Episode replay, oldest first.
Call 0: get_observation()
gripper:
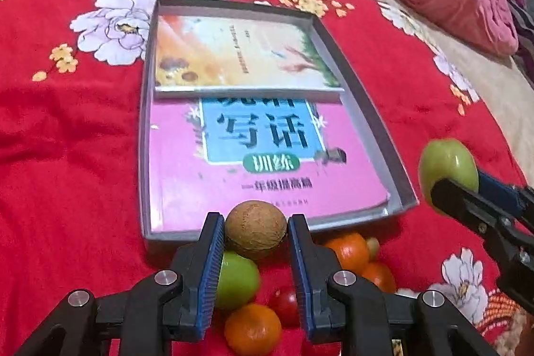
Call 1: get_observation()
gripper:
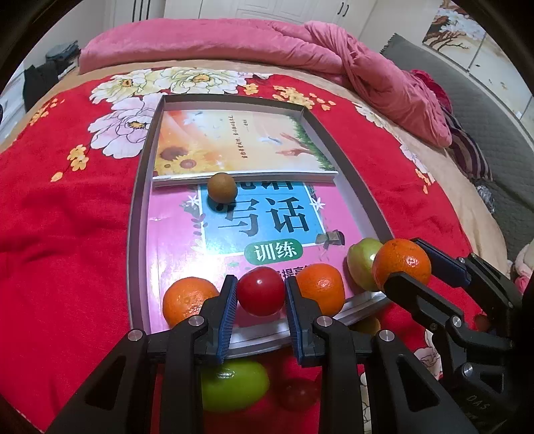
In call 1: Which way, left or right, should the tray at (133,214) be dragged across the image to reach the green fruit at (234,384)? Right
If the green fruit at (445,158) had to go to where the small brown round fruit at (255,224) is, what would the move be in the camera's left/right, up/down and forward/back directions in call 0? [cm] 10.9 cm to the left, 2.4 cm down and 3.3 cm back
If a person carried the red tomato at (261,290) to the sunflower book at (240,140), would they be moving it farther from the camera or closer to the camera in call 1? Farther
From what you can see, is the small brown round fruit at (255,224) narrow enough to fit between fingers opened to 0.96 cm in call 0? No
